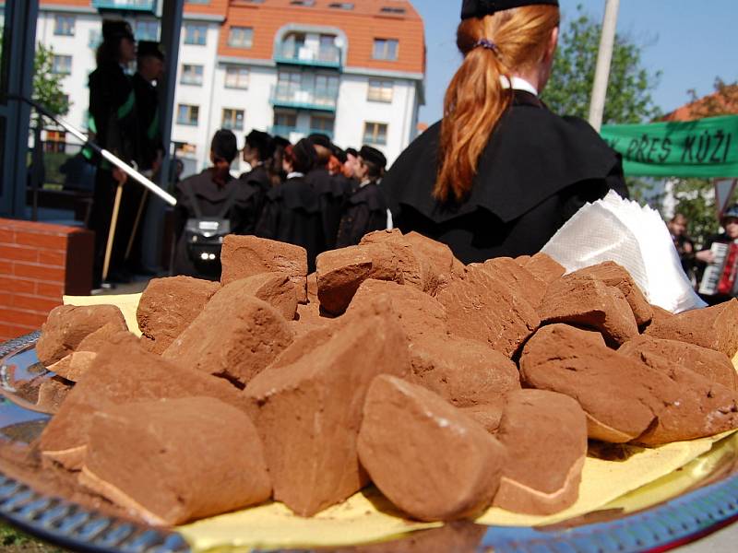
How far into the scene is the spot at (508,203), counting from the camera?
216 cm.

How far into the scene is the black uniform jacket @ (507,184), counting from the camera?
217 cm.

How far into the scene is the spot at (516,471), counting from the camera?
159 cm.

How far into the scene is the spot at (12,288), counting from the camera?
324 cm.

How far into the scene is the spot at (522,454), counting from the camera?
159 cm.

